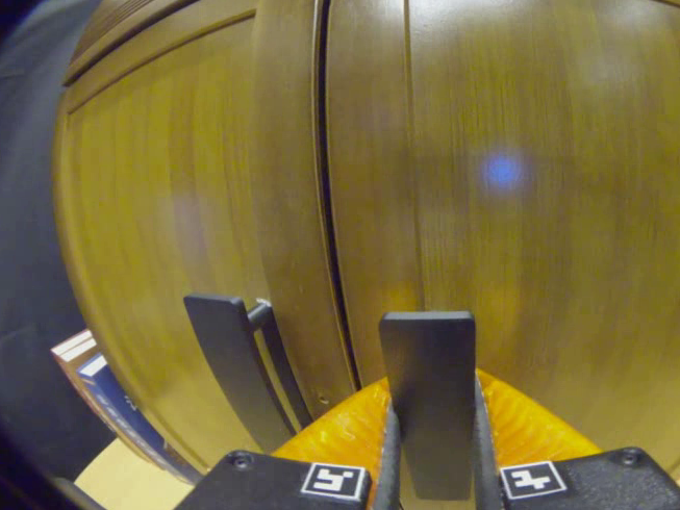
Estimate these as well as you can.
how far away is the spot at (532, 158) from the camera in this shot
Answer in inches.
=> approx. 4.0 inches
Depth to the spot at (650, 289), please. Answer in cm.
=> approx. 9.5 centimetres
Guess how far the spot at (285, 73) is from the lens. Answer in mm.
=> approx. 123 millimetres
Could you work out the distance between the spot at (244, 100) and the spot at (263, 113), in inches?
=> approx. 0.6 inches
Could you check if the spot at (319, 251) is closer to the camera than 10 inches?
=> yes
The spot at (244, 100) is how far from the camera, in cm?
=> approx. 13.3 centimetres
